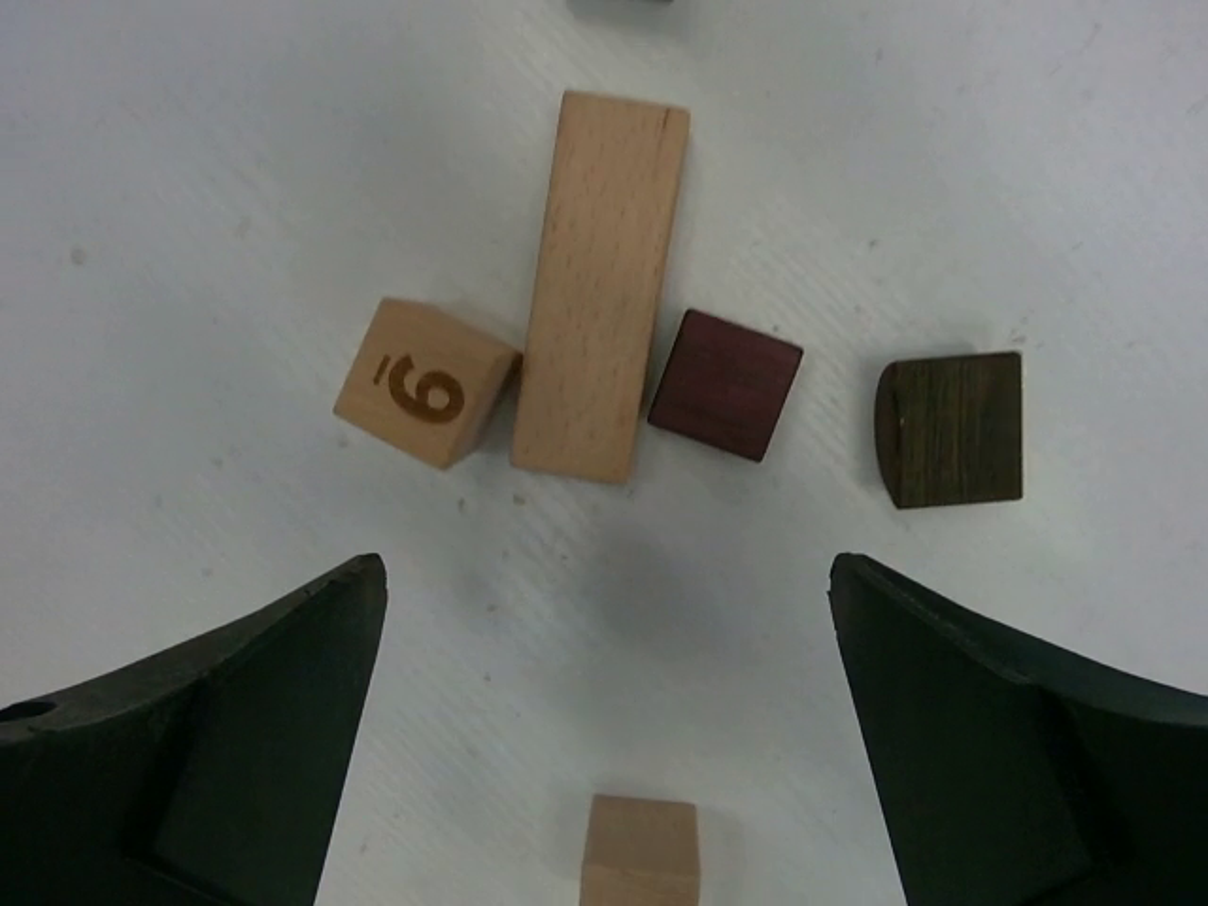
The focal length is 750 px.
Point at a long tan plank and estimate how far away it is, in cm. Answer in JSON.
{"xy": [601, 284], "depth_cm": 17.1}
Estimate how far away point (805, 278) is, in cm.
18.1
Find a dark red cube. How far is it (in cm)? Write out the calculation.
Pixel: (725, 385)
Edges: (704, 442), (745, 328)
Apparent size = sqrt((745 - 704)^2 + (442 - 328)^2) = 121 px
Actual size: about 2.8 cm
Depth = focal length * actual size / apparent size = 750 * 2.8 / 121 = 17.4 cm
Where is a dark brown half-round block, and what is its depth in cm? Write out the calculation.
Pixel: (950, 429)
Edges: (945, 357), (956, 504)
Apparent size = sqrt((956 - 945)^2 + (504 - 357)^2) = 147 px
Actual size: about 3.4 cm
Depth = focal length * actual size / apparent size = 750 * 3.4 / 147 = 17.3 cm
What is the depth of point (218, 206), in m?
0.19
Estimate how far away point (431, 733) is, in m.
0.21
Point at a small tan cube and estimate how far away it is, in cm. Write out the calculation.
Pixel: (638, 859)
Edges: (584, 850), (699, 850)
Apparent size = 699 - 584 = 115 px
Actual size: about 2.9 cm
Depth = focal length * actual size / apparent size = 750 * 2.9 / 115 = 18.9 cm
